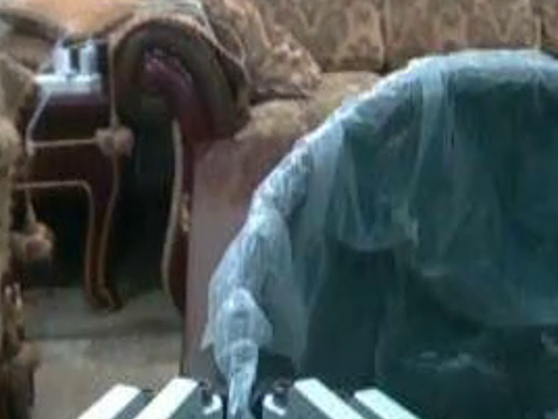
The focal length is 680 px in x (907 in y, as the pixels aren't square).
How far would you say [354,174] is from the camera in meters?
0.24

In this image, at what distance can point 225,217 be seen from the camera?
103.5 centimetres

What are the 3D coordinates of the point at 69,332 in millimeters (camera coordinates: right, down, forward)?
(-596, 260, 1881)

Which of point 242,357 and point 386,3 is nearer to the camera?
point 242,357

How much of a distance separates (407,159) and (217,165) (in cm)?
102.7

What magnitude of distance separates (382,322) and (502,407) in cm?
5.0

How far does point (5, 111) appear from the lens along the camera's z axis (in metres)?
1.28

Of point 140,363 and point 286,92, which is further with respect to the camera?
point 286,92

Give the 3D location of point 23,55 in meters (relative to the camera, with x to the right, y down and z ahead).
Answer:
(-0.852, -0.385, 2.150)

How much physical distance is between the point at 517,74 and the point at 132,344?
1677 mm

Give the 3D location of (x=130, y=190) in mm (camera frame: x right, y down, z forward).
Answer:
(-435, -43, 1924)

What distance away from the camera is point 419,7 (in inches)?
93.72

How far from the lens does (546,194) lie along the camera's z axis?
0.845 feet

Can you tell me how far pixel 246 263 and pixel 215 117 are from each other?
1626mm

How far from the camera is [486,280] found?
10.29 inches

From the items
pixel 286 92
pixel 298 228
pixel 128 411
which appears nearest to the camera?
pixel 128 411

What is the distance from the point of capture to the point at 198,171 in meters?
1.23

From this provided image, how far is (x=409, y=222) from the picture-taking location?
0.26 meters

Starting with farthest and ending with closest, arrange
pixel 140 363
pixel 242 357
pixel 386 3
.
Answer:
1. pixel 386 3
2. pixel 140 363
3. pixel 242 357

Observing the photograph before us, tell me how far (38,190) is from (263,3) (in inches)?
35.71

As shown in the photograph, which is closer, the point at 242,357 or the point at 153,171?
the point at 242,357

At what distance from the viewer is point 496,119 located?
25.6 centimetres

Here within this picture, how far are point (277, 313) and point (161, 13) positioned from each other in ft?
5.45
